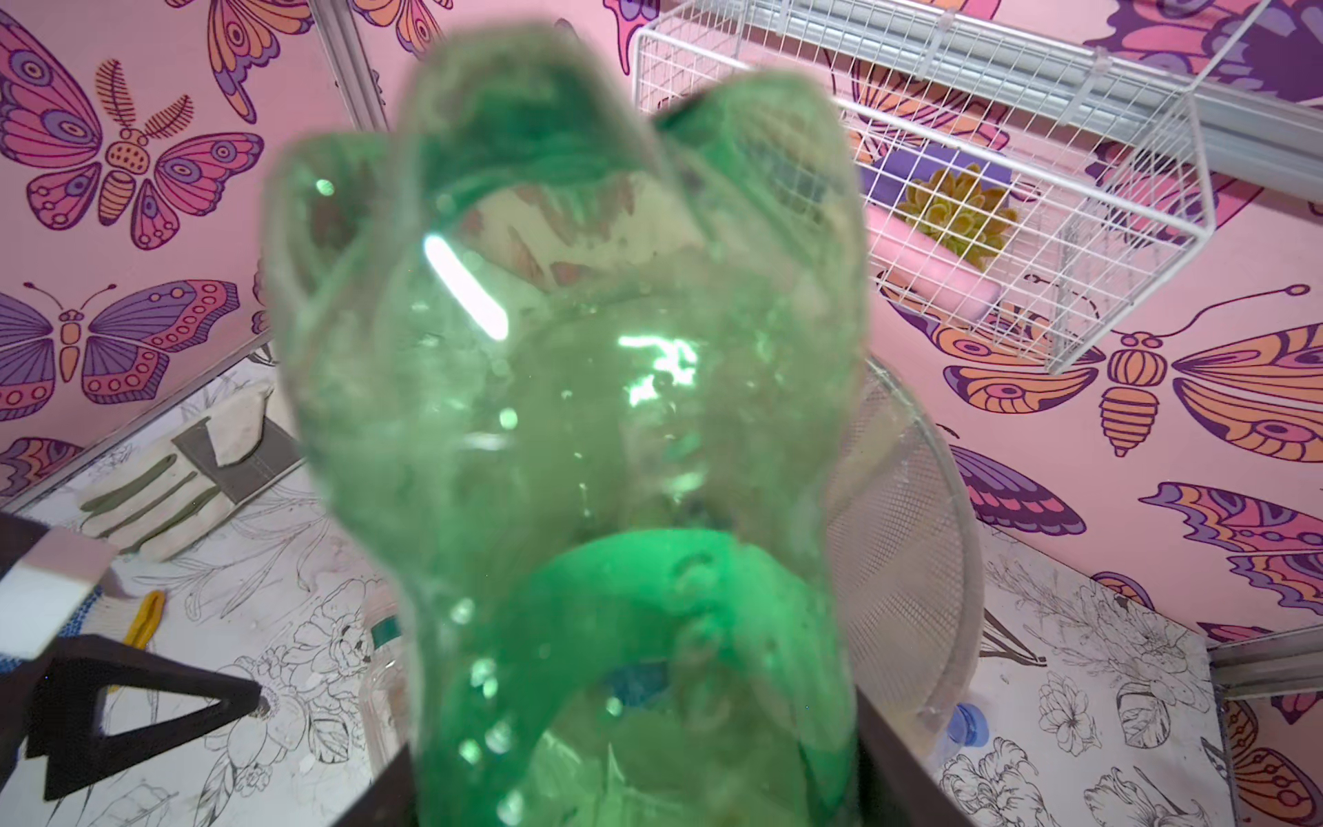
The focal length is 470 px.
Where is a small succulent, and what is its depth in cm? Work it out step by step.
Position in the image: (958, 213)
Opposite edges: (924, 182), (1006, 236)
Size in the image = sqrt((1006 - 924)^2 + (236 - 182)^2) = 98 px
Physical size ≈ 5.2 cm
Distance from the camera = focal length * physical size / size in the image = 470 * 5.2 / 98 = 24.9 cm
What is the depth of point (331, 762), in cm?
37.9
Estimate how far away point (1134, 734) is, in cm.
44.4
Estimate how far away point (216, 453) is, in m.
0.501
